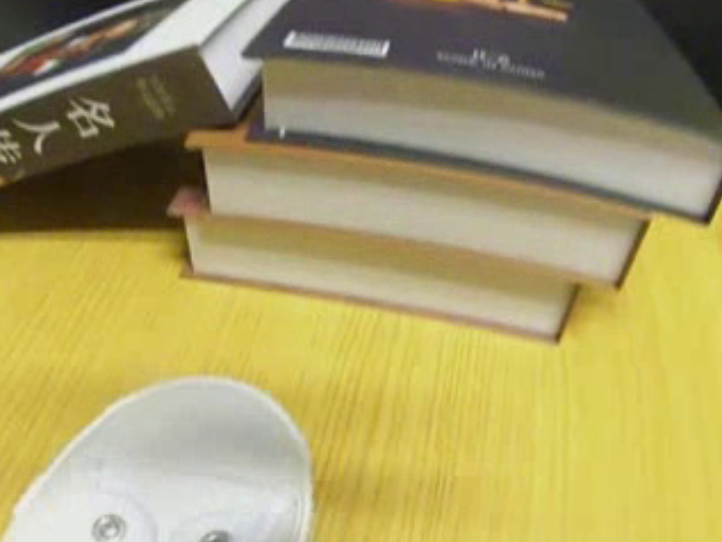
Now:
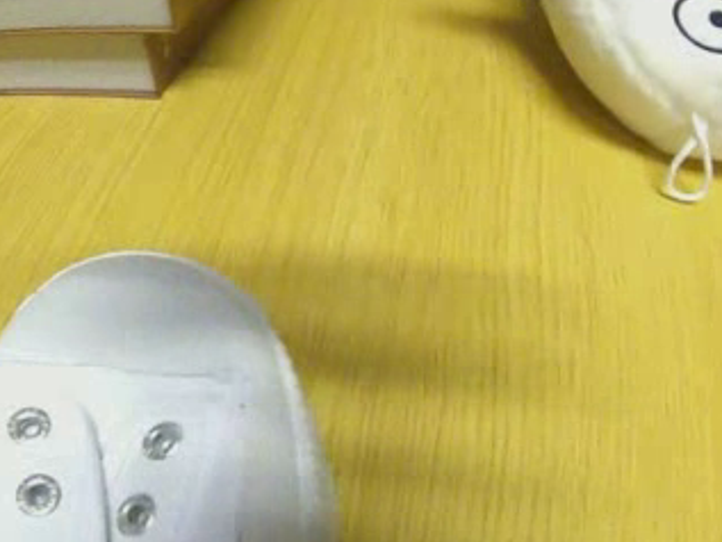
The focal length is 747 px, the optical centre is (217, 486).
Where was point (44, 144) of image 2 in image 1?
[463, 384]
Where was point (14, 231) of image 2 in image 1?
[480, 500]
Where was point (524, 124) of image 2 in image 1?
out of view
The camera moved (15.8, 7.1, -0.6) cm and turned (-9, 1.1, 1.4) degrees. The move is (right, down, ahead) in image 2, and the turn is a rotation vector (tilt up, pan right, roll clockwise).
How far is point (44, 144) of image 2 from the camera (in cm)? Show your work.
Same point in image 1: (463, 384)
Lens distortion: too large to triangulate
Depth by eye ~ 27.1 cm
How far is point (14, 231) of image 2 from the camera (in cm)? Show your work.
Same point in image 1: (480, 500)
Lens distortion: too large to triangulate
Depth by eye ~ 25.0 cm
